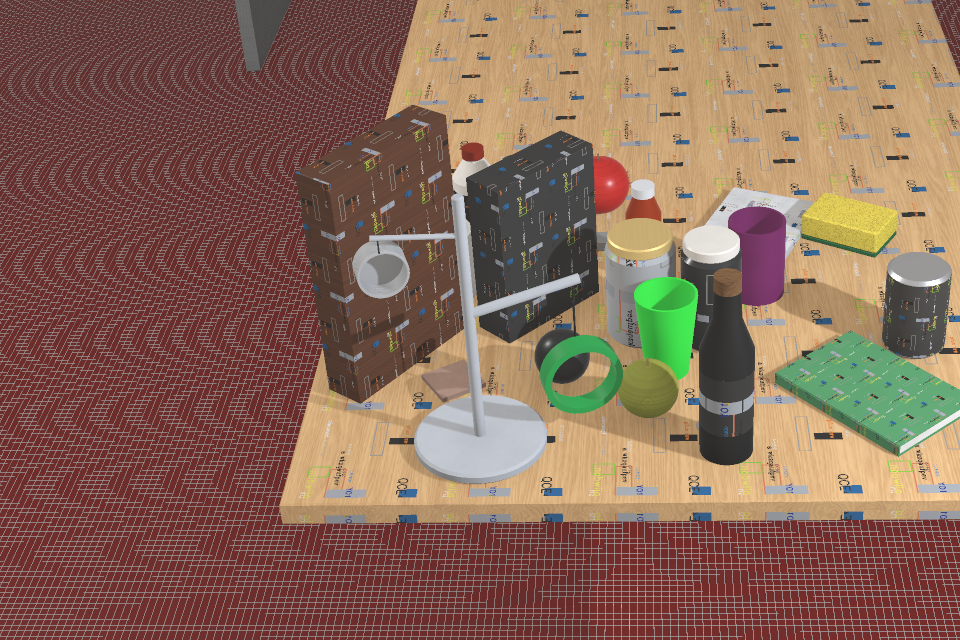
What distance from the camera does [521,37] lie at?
2805 mm

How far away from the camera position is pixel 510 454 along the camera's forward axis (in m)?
1.830

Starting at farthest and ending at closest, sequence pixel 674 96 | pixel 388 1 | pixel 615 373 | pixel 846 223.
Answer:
pixel 388 1, pixel 674 96, pixel 846 223, pixel 615 373

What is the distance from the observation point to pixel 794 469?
5.882ft

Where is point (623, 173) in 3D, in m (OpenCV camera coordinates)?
(0.199, -0.203, 2.253)

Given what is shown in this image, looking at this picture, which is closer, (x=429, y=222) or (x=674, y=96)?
(x=429, y=222)

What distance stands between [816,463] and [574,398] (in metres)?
0.280

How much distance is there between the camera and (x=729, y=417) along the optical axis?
5.807 feet

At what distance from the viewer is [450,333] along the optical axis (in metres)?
2.051

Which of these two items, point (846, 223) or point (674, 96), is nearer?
point (846, 223)

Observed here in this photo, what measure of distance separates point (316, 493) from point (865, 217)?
83.6cm

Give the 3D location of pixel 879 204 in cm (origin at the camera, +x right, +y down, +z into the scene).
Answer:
(55.3, -16.0, 224.9)

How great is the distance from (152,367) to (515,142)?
4.453ft

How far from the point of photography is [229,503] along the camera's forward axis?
123.38 inches

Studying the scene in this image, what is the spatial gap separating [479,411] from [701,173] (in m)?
0.688

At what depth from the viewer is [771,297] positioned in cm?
206.2

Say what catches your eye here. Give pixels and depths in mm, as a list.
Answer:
- can (916, 305): 1899 mm
- cup (667, 321): 1885 mm

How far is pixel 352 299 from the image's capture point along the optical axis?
188.1 centimetres
